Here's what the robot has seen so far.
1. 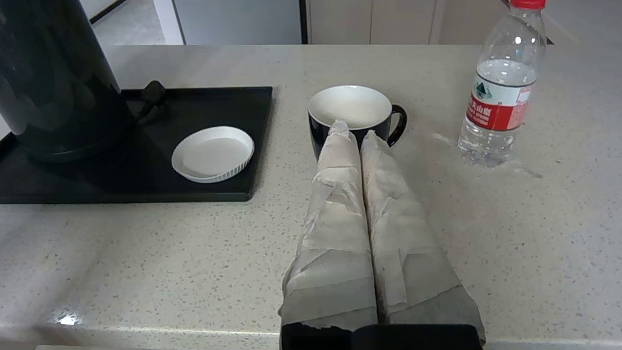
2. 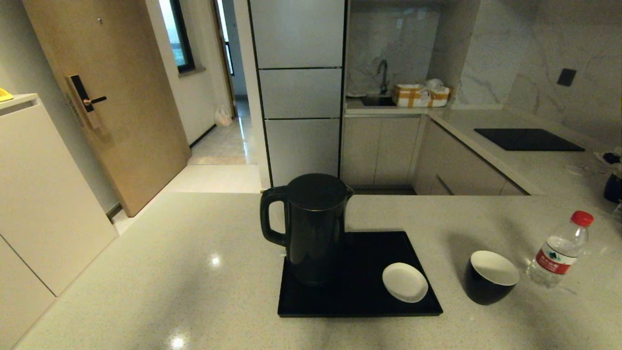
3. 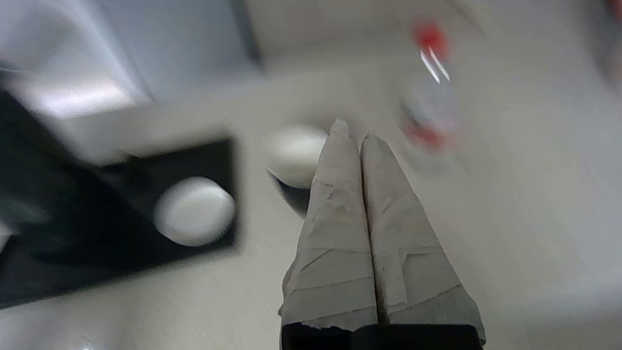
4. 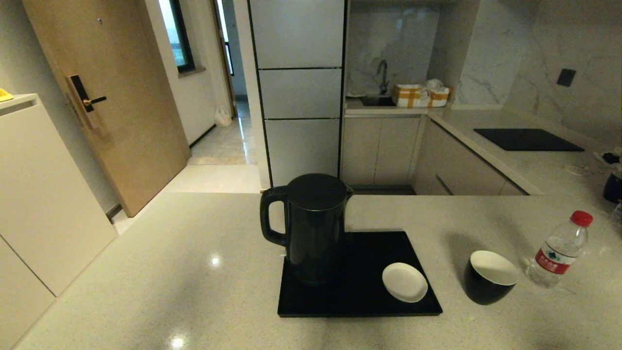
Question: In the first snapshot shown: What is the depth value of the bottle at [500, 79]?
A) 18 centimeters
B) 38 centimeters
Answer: B

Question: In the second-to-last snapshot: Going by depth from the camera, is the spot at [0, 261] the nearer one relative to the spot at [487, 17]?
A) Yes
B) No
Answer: A

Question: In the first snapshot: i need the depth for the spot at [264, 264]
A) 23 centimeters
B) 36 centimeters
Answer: B

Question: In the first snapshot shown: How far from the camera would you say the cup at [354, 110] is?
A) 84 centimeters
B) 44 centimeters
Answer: B

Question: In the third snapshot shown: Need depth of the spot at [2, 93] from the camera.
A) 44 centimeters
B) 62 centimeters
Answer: A

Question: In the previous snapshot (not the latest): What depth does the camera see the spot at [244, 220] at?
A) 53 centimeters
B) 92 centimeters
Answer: A

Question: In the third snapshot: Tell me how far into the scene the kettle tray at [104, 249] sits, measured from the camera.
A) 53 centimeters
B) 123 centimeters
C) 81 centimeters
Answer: A

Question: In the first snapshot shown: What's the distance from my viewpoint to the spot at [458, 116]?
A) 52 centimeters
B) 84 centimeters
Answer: A

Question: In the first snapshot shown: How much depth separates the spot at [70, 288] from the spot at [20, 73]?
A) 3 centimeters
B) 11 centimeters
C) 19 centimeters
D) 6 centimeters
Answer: D

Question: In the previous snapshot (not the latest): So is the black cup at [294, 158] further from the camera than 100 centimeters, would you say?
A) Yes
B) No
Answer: B

